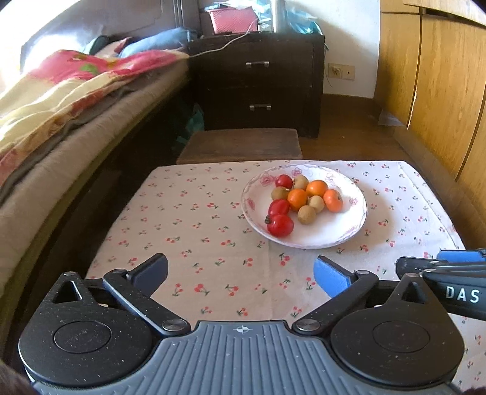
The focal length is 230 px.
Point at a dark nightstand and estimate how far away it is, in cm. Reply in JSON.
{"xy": [265, 80], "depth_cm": 85.6}
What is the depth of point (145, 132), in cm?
52.7
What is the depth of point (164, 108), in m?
0.630
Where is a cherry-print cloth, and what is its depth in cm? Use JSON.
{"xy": [227, 273], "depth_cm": 27.7}
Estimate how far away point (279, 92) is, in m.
0.892
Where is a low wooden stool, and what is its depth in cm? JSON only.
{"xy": [228, 144], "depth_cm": 52.9}
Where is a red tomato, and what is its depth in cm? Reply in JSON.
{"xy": [279, 225], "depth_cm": 28.9}
